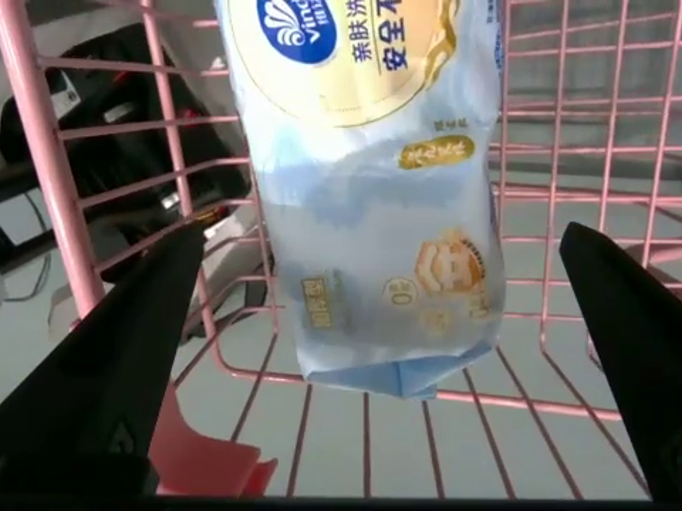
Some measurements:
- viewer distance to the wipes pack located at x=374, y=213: 0.140 meters
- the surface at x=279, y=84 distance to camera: 0.135 meters
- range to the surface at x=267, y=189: 0.145 meters
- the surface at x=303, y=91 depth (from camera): 0.134 meters
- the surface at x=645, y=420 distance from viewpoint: 0.093 meters
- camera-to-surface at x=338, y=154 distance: 0.138 meters
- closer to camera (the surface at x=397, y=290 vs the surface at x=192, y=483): the surface at x=397, y=290
